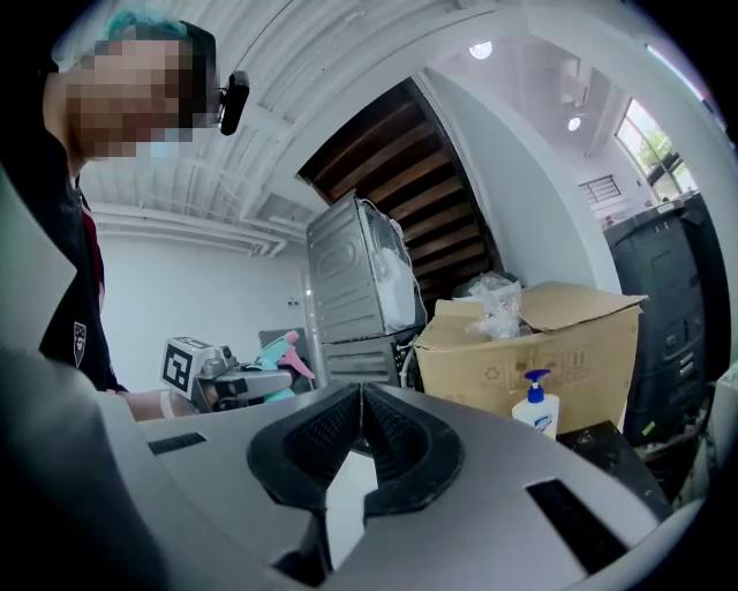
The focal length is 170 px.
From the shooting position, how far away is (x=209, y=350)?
20.2cm

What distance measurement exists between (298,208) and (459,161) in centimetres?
188.2

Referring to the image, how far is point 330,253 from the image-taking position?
1.016m

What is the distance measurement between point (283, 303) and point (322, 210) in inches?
55.82

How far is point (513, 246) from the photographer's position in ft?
3.715

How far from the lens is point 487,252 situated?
5.764 feet

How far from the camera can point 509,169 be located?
2.048ft

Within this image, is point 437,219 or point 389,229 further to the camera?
point 437,219

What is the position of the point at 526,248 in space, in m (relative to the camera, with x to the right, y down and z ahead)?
(1.012, -0.303, 0.864)

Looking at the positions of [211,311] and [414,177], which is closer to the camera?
[414,177]

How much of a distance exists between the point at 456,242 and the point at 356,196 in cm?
134.2

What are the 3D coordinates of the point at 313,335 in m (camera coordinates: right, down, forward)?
(-0.854, 0.610, 2.605)

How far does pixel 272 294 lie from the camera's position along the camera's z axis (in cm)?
231.3

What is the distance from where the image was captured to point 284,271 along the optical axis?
255.1cm

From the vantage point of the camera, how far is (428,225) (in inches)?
68.25

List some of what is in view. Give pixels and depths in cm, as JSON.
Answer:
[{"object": "spray bottle", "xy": [276, 360], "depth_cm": 22.6}]

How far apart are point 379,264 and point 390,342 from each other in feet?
1.310

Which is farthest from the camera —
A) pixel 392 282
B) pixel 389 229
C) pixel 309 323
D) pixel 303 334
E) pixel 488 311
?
pixel 309 323
